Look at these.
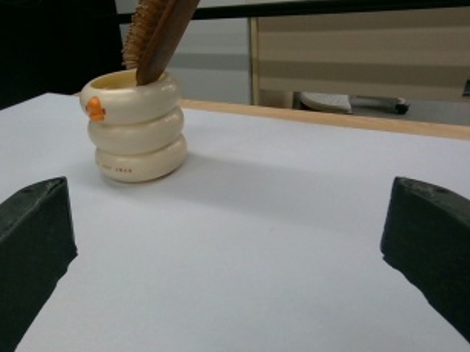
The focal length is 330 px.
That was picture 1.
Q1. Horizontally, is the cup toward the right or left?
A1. left

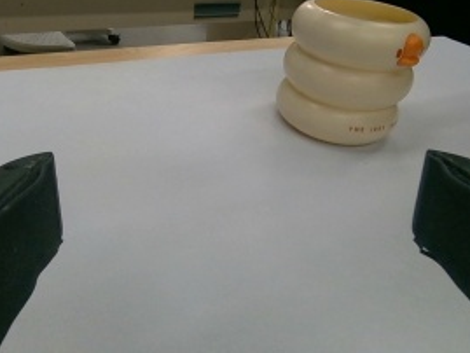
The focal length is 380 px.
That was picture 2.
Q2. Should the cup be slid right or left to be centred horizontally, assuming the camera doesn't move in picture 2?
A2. left

